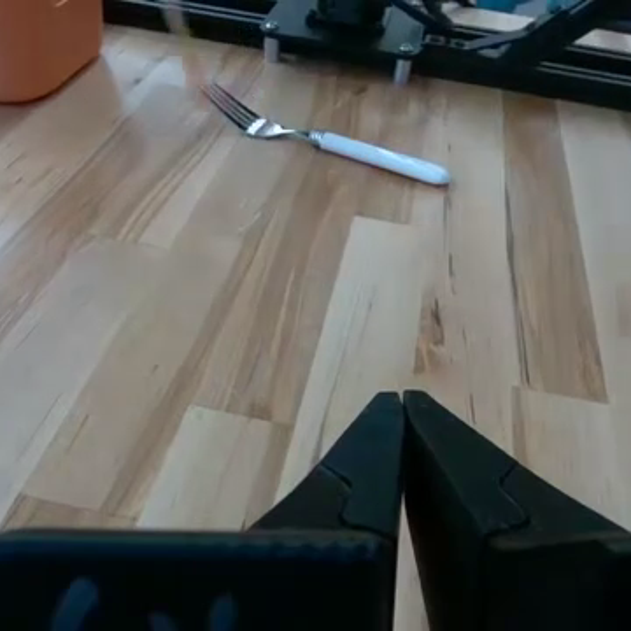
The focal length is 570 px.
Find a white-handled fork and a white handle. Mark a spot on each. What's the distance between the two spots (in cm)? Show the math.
White-handled fork: pixel (258, 128), depth ≈ 37.8 cm
White handle: pixel (391, 160), depth ≈ 35.7 cm
Difference across the image ≈ 9.2 cm
Depth difference = 37.8 − 35.7 = 2.1 cm
Total distance = √(difference across the image² + depth difference²) = √(9.2² + 2.1²) = 9.4 cm
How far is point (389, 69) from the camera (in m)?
0.457
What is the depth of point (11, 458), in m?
0.206
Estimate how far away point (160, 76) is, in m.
0.418
